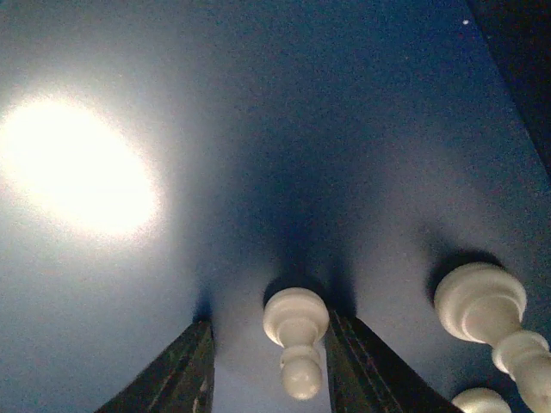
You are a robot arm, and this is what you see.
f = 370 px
Depth estimate for the spot at pixel (381, 391), please. Report lengths in centimeters.
6.1

Depth estimate for the spot at pixel (76, 198), please. Report lengths in centimeters.
7.9

Depth estimate for the spot at pixel (169, 361), please. Report lengths in centimeters.
7.0

Depth estimate for the spot at pixel (164, 379), please. Report lengths in centimeters.
6.4

Depth estimate for the spot at pixel (236, 139), please. Report lengths in centimeters.
7.6

Depth estimate for the spot at pixel (198, 215), please. Report lengths in centimeters.
8.2

